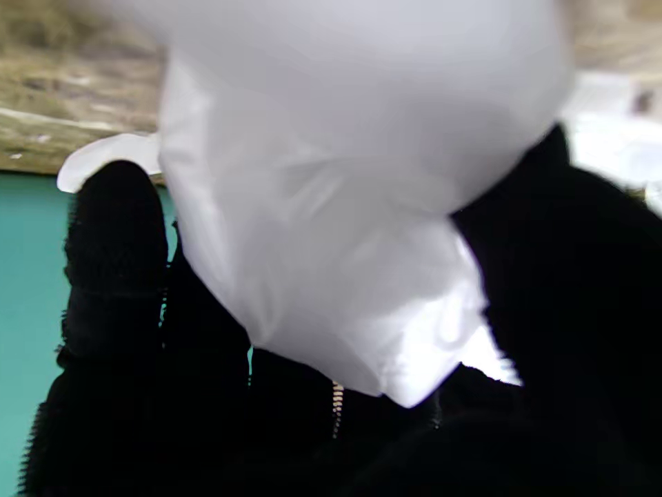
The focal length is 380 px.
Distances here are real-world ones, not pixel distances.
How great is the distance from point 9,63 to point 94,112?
2.8 cm

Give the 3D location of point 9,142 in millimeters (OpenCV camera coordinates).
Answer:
(-109, -36, 112)

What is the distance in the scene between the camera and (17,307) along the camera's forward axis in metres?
0.149

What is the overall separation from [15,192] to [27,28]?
0.133m

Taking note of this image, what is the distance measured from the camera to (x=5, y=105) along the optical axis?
0.084 m

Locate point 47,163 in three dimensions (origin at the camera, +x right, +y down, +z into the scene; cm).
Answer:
(-12.0, -3.6, 14.3)

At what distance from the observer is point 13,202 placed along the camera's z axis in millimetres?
150

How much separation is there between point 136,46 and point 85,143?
0.073 metres

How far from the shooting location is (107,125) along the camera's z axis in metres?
0.103

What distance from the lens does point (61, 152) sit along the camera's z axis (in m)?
0.127

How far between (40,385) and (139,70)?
15.8 cm

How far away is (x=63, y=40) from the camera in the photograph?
0.060m

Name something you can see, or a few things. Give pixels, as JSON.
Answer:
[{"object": "white gloves", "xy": [330, 228]}]

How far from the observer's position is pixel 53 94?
0.080m

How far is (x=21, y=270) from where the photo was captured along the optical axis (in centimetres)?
15.1
